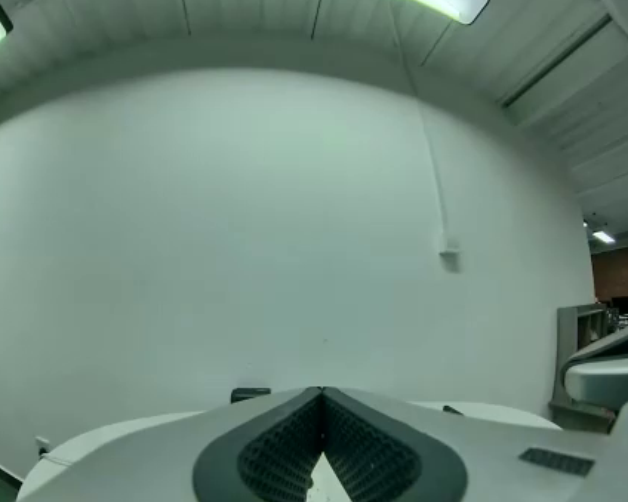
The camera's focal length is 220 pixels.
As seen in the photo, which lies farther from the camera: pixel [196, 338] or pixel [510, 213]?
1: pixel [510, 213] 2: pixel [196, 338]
1: pixel [510, 213]
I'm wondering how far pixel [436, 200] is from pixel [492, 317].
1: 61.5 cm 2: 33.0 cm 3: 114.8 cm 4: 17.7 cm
1: 61.5 cm
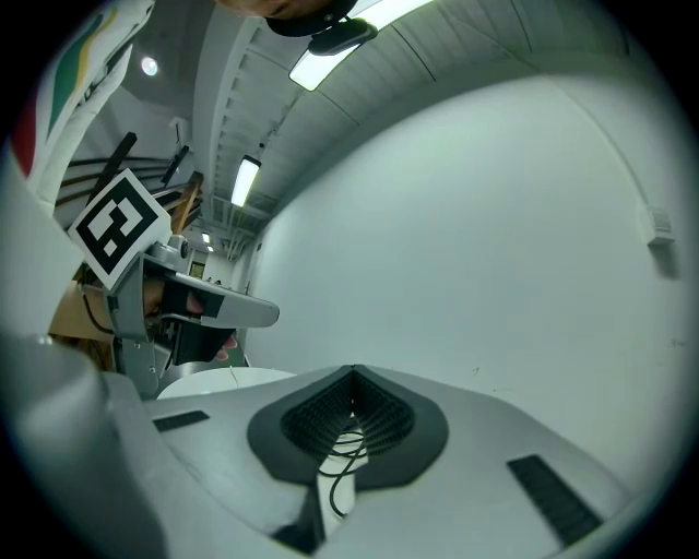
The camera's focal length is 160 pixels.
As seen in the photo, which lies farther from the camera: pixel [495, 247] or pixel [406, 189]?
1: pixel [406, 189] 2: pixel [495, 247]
1: pixel [406, 189]
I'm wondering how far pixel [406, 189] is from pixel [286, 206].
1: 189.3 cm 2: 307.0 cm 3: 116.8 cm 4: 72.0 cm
1: 189.3 cm
